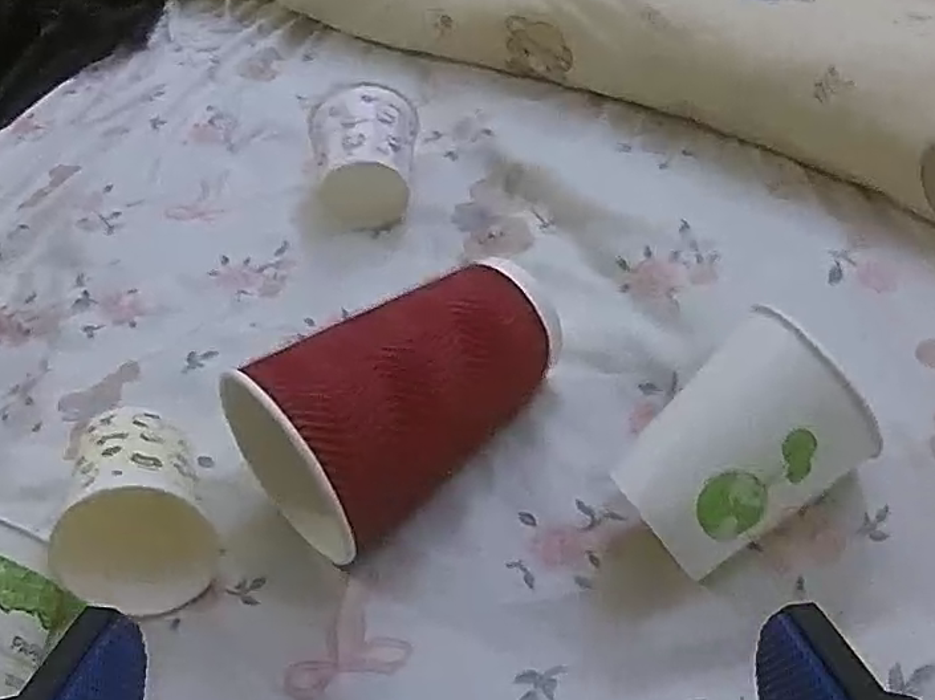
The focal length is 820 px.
Input: On the screen, which way vertically is the red cup at x=353, y=420 from the white patterned cup at x=361, y=133? Up or down?
Output: down
Input: Would a finger opening of 0.13 m be too small for the red cup at x=353, y=420? Answer yes or no.
Output: no
Input: Depth from the camera, the white patterned cup at x=361, y=133 as reference: is the red cup at x=353, y=420 closer or farther?
Output: closer
